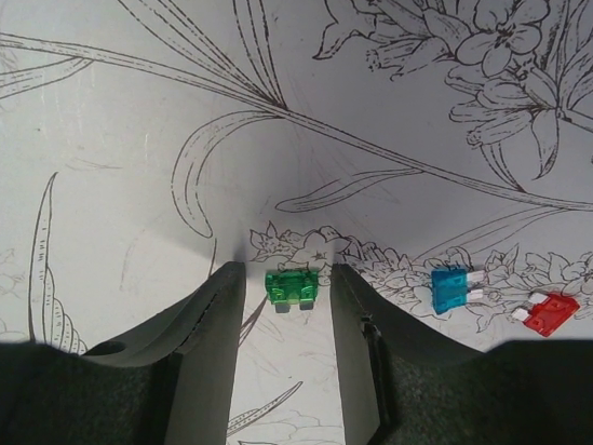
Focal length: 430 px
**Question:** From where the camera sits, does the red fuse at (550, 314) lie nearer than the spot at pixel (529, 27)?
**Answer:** no

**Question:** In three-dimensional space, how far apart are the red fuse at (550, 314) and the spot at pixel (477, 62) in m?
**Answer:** roughly 0.108 metres

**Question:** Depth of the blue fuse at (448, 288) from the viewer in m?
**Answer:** 0.157 metres from the camera.

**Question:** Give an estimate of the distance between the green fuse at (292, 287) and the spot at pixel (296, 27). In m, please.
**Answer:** I get 0.086 metres.

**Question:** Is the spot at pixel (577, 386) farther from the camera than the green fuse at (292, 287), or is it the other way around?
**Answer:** The green fuse at (292, 287) is the farther one.

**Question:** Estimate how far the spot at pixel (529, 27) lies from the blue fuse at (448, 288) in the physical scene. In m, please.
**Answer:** Estimated: 0.089 metres.

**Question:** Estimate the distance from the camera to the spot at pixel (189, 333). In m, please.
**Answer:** It's about 0.084 metres away.

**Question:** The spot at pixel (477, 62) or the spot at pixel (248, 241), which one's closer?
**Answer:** The spot at pixel (477, 62) is closer.

